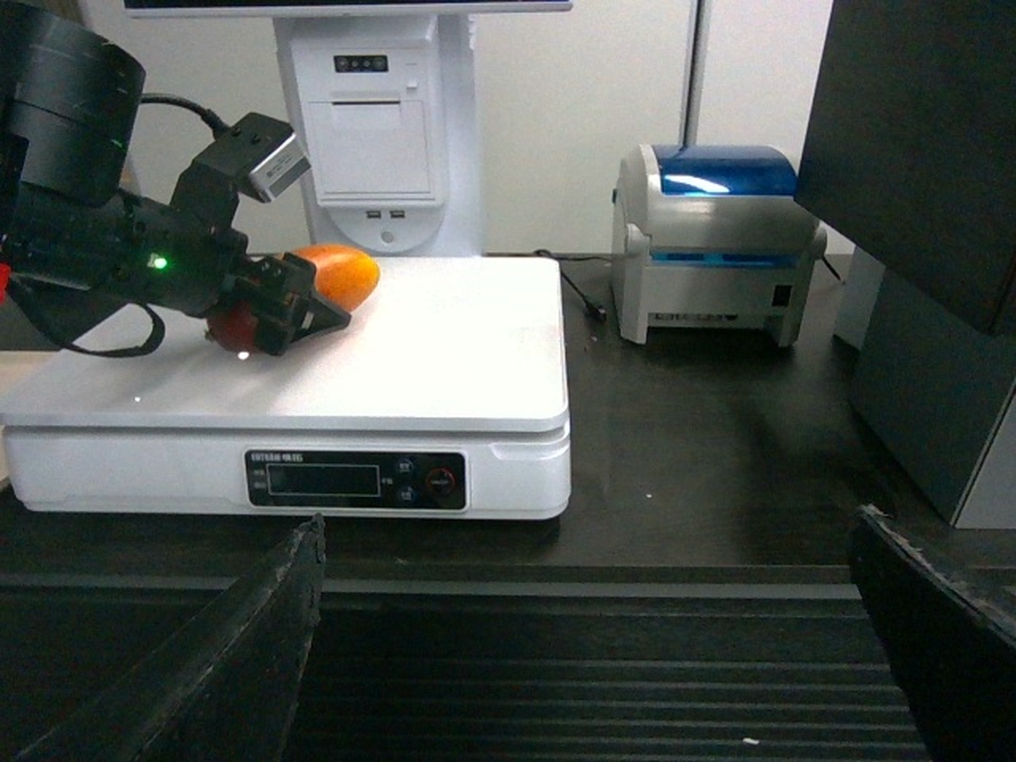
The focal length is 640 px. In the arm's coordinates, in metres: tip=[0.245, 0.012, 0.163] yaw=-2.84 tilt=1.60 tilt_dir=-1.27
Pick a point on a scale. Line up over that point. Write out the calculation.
Scale: pixel (343, 443)
Spot straight below the gripper: below the image
Offset right in the image ≈ -0.114 m
Offset up in the image ≈ 0.237 m
Image right, in the arm's axes = (cos(yaw), sin(yaw)) = (cos(-2.84), sin(-2.84)) = (-0.955, -0.297)
Image up, in the arm's axes = (-sin(yaw), cos(yaw)) = (0.297, -0.955)
Move = offset right * image right + offset up * image up = -0.114 * (-0.955, -0.297) + 0.237 * (0.297, -0.955) = (0.179, -0.192) m
New position = tip + move = (0.245, 0.012) + (0.179, -0.192) = (0.424, -0.180) m
Distance to move = sqrt(0.179^2 + (-0.192)^2) = 0.262 m
Lined up to begin with (within 0.02 m)? 0.262 >= 0.02, so no
